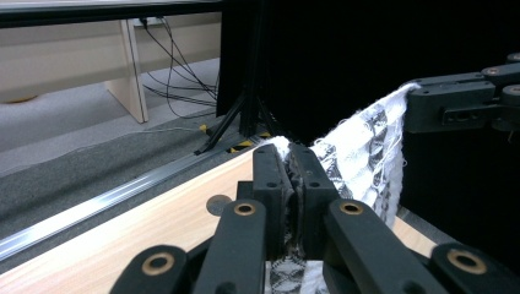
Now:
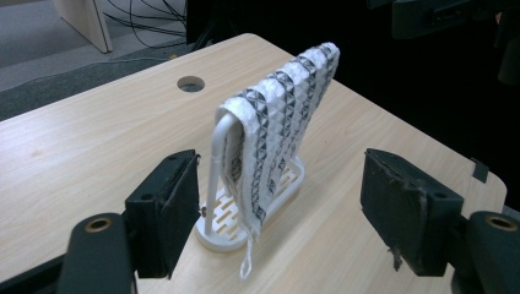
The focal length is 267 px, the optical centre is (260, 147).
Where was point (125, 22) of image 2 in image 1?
[162, 93]
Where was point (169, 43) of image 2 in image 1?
[200, 113]
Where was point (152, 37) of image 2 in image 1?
[184, 107]
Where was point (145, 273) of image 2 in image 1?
on the gripper
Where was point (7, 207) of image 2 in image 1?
out of view
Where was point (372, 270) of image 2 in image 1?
out of view
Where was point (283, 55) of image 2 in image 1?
hidden
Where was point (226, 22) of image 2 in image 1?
[254, 99]
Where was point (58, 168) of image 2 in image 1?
out of view
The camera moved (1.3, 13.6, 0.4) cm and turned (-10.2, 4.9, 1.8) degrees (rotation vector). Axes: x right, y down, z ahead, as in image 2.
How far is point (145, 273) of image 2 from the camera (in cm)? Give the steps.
In image 1: it moves with the camera, so can't triangulate
Depth by eye ≈ 6.5 cm
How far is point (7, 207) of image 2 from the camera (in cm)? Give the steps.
In image 1: out of view, so can't triangulate
Depth by eye ≈ 29.0 cm
